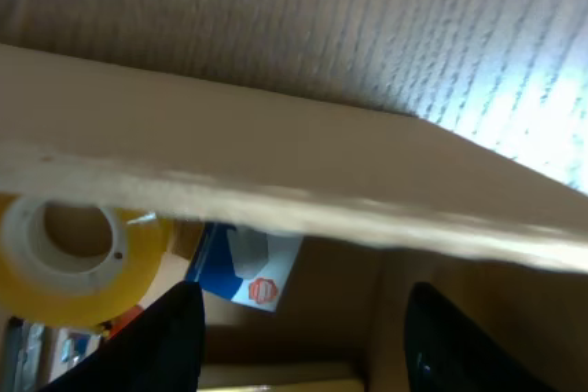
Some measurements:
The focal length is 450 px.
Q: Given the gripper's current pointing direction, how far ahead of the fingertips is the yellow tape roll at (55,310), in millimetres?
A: 27
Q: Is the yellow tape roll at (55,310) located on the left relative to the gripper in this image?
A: Yes.
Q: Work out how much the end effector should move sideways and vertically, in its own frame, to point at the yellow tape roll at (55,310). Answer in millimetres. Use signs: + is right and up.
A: -73, -30
